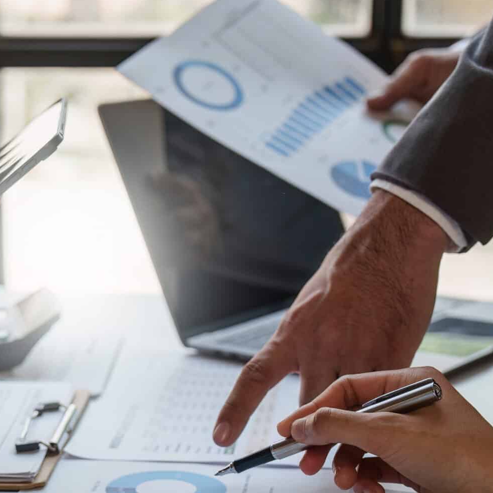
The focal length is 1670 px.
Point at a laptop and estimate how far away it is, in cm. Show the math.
Position in the image: (260, 246)
Edge pixels: (118, 169), (491, 353)
Size in pixels = √((491 − 118)² + (353 − 169)²) = 416 px
Actual size ≈ 29.0 cm
Distance = focal length × actual size / size in pixels = 1670 × 29.0 / 416 = 116.4 cm
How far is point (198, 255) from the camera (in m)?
1.146
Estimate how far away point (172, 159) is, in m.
1.155
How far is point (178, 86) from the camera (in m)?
1.129
